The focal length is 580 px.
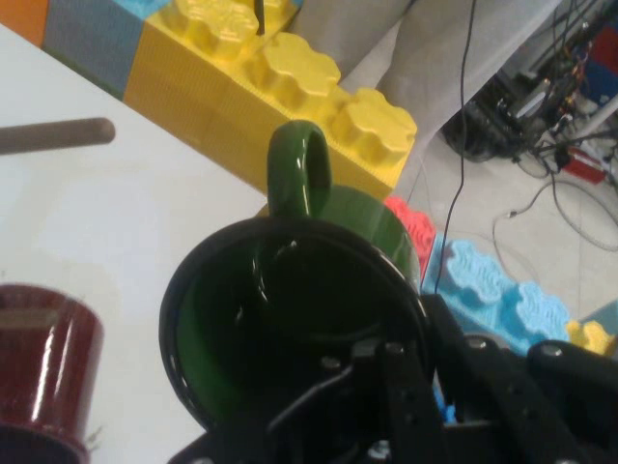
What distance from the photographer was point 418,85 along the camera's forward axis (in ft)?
3.320

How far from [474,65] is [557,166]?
149.1 cm

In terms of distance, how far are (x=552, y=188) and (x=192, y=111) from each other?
163.4 centimetres

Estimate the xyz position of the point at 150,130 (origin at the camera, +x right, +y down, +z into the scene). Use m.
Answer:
(-0.166, -0.105, 0.611)

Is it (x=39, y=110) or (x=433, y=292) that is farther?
(x=433, y=292)

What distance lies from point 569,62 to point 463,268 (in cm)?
142.4

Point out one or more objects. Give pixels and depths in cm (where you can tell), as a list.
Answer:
- red mug (43, 362): 30.6 cm
- green mug (291, 309)

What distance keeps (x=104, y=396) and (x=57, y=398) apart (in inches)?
5.81

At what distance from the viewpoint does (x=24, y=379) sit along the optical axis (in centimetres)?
29.5

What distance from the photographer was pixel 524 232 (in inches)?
75.19

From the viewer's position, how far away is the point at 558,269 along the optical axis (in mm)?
1886

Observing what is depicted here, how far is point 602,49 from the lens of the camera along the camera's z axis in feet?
7.446

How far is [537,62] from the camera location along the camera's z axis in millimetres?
2117

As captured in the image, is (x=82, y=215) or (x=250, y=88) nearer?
(x=82, y=215)

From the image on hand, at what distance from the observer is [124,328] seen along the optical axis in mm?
483

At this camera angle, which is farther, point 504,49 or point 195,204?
point 504,49

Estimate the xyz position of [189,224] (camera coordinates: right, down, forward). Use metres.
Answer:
(-0.117, -0.006, 0.571)

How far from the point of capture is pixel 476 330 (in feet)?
3.391
